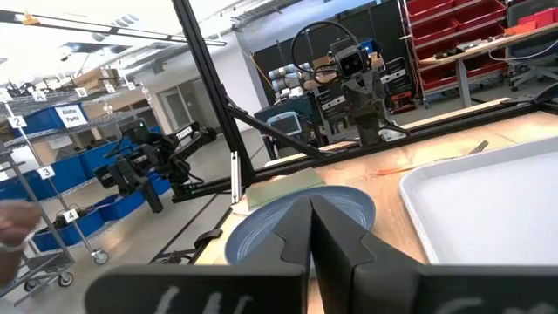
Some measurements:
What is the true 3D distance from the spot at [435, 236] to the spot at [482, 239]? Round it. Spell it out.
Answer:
five centimetres
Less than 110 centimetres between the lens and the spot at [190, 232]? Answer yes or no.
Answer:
no
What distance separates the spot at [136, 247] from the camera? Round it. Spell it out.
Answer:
two hundred seventy-nine centimetres
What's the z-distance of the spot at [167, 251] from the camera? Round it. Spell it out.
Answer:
two hundred forty-five centimetres
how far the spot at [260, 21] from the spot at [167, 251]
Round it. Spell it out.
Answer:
four hundred one centimetres
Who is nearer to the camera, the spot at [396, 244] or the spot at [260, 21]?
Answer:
the spot at [396, 244]
